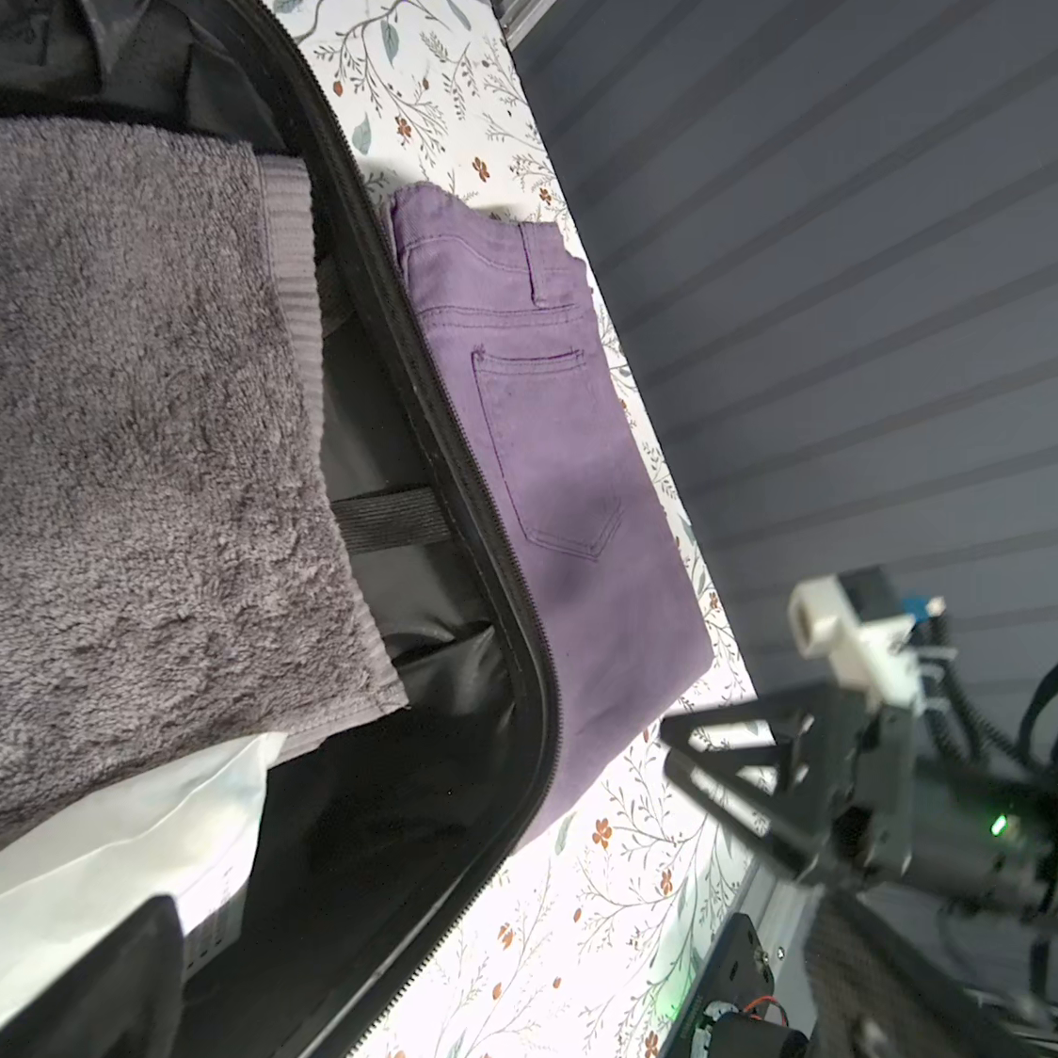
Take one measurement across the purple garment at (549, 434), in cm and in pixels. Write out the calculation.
True span ~ 35.3 cm
Edges: (501, 222), (621, 750)
Apparent span = sqrt((621 - 501)**2 + (750 - 222)**2) = 541 px
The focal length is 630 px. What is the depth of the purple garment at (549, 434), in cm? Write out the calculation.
Distance = focal length * true span / apparent span = 630 * 35.3 / 541 = 41.1 cm
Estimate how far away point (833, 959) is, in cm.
8.7
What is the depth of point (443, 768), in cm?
27.2
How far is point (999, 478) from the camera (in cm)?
48.3
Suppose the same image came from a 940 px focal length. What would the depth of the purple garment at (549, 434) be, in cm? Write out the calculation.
Distance = focal length * true span / apparent span = 940 * 35.3 / 541 = 61.3 cm
